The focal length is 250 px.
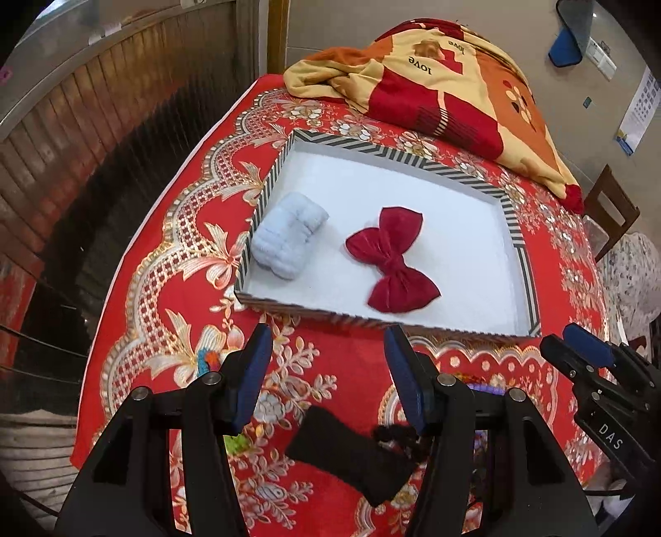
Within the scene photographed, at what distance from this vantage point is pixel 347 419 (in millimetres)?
194

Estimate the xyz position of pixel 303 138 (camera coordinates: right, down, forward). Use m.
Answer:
(-0.032, -0.173, 0.303)

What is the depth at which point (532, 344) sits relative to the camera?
24.7 centimetres

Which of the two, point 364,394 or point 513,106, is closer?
point 364,394

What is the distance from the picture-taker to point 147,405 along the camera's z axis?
0.189ft

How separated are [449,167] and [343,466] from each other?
368 mm

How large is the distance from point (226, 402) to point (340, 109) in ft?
1.53

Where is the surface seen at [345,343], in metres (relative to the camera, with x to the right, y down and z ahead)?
(0.016, 0.066, 0.223)

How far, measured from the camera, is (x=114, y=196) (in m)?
0.28

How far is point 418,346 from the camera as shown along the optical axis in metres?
0.23

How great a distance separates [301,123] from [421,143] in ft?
0.68

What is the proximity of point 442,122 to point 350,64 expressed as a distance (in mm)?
207

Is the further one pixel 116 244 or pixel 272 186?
pixel 116 244

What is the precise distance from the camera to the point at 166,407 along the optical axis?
0.06m

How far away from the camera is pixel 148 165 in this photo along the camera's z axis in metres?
0.34

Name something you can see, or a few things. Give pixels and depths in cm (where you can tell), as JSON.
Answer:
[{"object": "pale blue fluffy band", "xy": [288, 234]}, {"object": "red velvet bow", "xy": [391, 267], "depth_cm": 24.1}]

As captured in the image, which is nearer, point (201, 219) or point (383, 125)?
point (201, 219)

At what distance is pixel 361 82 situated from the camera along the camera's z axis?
366 millimetres
